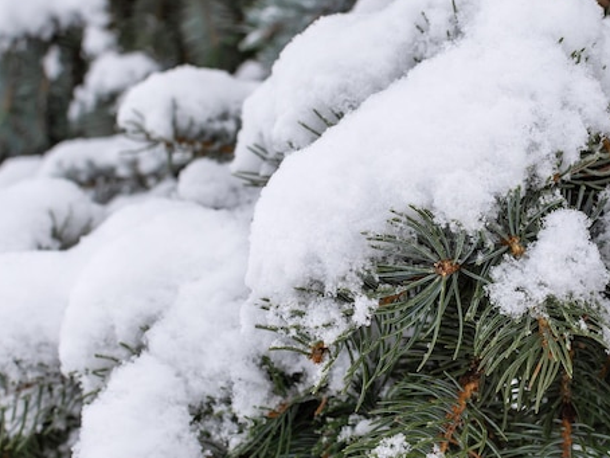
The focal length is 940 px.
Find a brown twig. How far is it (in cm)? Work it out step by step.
Location: (460, 408)
Opposite edges: (442, 453), (474, 371)
Size in the image = sqrt((474 - 442)**2 + (453 - 371)**2) = 88 px
Actual size ~ 3.6 cm
Depth = focal length * actual size / size in the image = 940 * 3.6 / 88 = 38.5 cm
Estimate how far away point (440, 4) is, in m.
0.43
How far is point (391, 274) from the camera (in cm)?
36.3
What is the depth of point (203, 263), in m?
0.45
